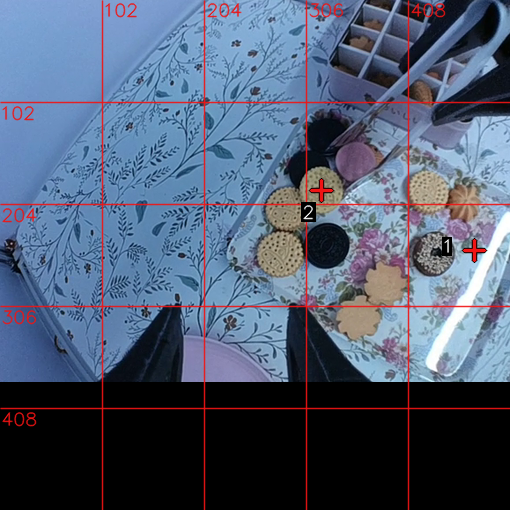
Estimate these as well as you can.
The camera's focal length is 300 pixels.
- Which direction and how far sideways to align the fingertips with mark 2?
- 8.9 cm right
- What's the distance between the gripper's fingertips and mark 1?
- 29.2 cm
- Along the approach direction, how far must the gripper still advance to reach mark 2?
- 19.6 cm
